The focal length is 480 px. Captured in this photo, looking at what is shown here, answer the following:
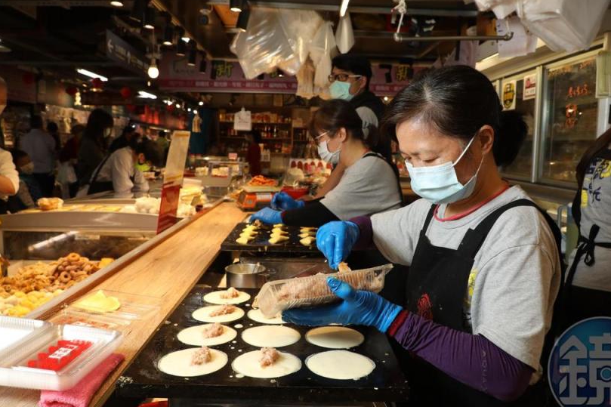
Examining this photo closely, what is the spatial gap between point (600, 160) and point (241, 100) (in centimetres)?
1219

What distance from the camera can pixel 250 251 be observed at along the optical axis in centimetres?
275

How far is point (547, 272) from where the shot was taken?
4.19 feet

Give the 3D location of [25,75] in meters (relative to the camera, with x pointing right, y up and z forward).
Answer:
(-5.77, 2.63, 10.01)

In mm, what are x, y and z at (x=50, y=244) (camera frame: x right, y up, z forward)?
(-1658, -265, 3156)

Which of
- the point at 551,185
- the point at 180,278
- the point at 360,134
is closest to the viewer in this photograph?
the point at 180,278

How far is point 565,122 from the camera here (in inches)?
197

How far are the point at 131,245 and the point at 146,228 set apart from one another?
0.19 meters

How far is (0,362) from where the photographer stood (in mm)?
1207

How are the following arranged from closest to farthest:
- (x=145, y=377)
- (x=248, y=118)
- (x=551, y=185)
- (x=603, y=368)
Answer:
(x=145, y=377) < (x=603, y=368) < (x=551, y=185) < (x=248, y=118)

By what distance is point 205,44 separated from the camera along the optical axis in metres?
7.71

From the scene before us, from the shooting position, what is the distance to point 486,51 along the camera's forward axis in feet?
18.2

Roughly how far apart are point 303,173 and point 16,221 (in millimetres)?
5971

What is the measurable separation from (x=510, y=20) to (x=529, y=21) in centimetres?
124

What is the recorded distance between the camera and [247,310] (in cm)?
183

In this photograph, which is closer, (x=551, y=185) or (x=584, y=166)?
(x=584, y=166)

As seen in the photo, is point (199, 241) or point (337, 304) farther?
point (199, 241)

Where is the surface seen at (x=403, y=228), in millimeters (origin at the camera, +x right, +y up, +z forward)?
(409, -104, 2005)

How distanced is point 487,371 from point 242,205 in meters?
3.47

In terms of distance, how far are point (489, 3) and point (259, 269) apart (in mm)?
1945

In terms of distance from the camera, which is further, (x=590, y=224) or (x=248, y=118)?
(x=248, y=118)

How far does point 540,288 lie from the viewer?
1.24 m

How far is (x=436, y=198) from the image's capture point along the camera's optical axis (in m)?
1.54
